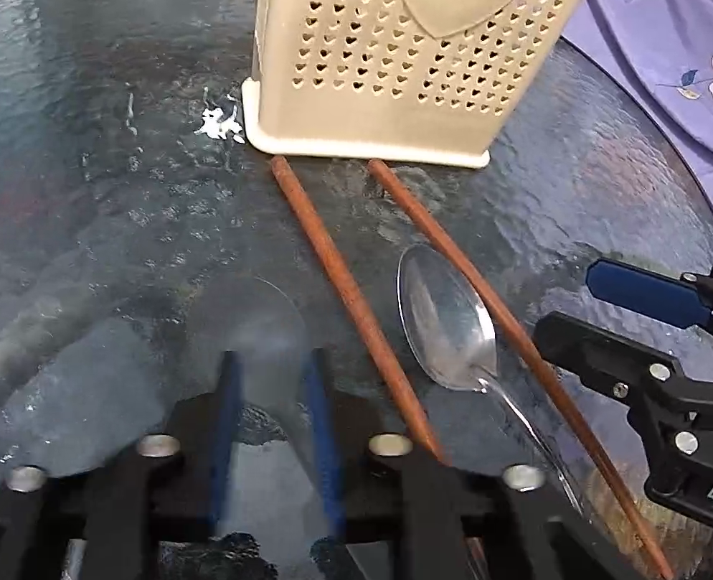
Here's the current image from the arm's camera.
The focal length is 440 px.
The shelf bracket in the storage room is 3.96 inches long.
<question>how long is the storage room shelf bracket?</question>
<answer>3.96 inches</answer>
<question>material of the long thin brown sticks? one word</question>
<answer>Wood</answer>
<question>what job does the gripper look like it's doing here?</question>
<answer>It appears to be picking up utensils, likely to put them in the holder.</answer>
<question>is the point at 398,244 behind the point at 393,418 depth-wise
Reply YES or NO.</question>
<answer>YES</answer>
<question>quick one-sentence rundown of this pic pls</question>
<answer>A black and blue gripper is over a textured glass table with spoons, two brown chopsticks and a cream perforated holder.</answer>
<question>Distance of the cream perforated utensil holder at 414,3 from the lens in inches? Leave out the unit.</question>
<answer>5.4</answer>
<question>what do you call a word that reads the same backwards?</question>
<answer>A palindrome</answer>
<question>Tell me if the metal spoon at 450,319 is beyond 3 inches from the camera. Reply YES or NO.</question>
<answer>YES</answer>
